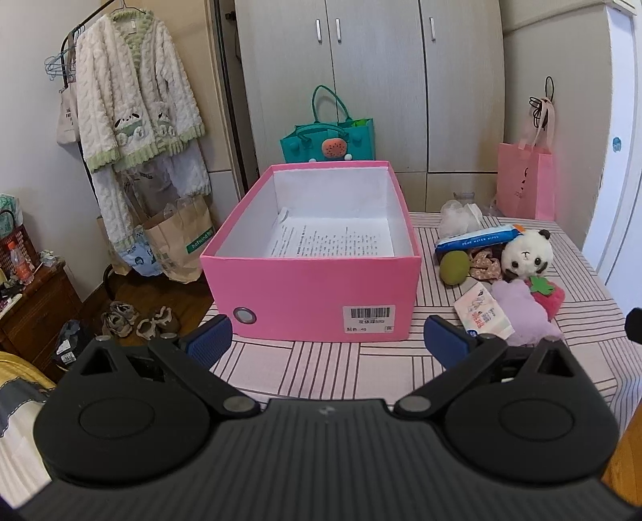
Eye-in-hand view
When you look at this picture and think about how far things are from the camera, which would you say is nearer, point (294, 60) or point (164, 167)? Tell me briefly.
That's point (294, 60).

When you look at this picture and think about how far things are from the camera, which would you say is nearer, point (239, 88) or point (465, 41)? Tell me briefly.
That's point (465, 41).

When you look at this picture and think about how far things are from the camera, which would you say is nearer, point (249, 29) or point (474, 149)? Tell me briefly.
That's point (249, 29).

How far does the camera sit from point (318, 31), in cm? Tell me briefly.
Roughly 89.9 centimetres from the viewpoint.

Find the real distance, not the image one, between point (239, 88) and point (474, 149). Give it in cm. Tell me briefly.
It comes to 104.0 centimetres.

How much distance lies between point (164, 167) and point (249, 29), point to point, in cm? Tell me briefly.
About 74.9 centimetres apart.

